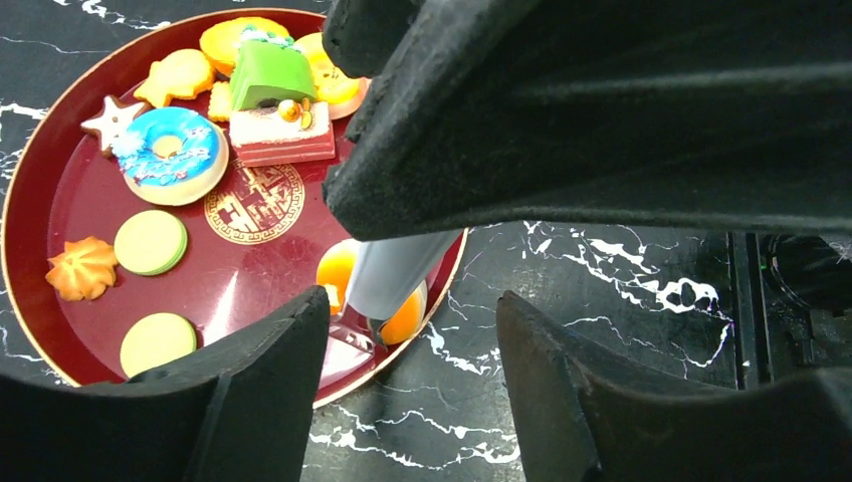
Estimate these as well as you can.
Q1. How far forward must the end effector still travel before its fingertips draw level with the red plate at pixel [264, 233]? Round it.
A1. Around 12 cm

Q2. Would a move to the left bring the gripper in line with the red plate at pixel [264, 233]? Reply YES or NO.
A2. YES

